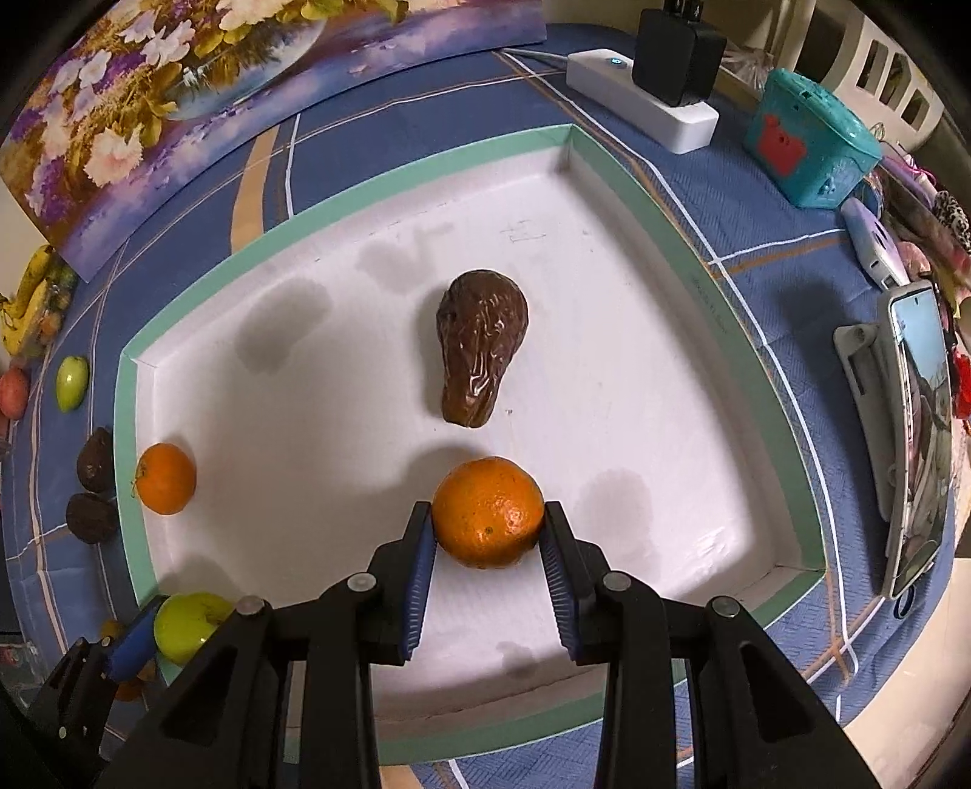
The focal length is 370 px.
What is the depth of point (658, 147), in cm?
17.3
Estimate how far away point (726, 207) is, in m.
0.154
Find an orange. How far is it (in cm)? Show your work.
Position in the image: (488, 512)
Edge pixels: (432, 512), (543, 512)
Apparent size = 543 - 432 = 111 px
Physical size ~ 3.4 cm
Depth = focal length * physical size / apparent size = 370 * 3.4 / 111 = 11.3 cm
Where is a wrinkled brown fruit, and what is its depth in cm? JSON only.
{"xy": [482, 345], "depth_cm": 11.8}
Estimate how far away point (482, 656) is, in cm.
11.9
